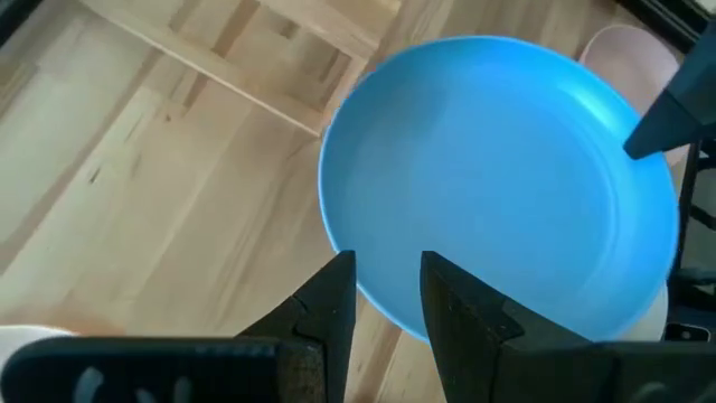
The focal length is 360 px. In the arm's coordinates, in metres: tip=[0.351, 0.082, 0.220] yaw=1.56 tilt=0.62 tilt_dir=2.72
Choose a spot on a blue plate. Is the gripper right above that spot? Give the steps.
Blue plate: pixel (478, 171)
Where the gripper would land: (301, 277)
Error right in the picture: about 0.095 m
Error up in the picture: about 0.067 m
Picture right, in the arm's axes = (cos(yaw), sin(yaw)) = (cos(1.56), sin(1.56)) = (0.011, 1.000)
Picture up, in the arm's axes = (-sin(yaw), cos(yaw)) = (-1.000, 0.011)
Move = error right * picture right + error up * picture up = 0.095 * (0.011, 1.000) + 0.067 * (-1.000, 0.011) = (-0.066, 0.096) m
Goal = tip + move = (0.351, 0.082) + (-0.066, 0.096) = (0.285, 0.178) m
Distance to move = sqrt((-0.066)^2 + 0.096^2) = 0.116 m
Lined up (within 0.02 m)? 0.116 >= 0.02, so no
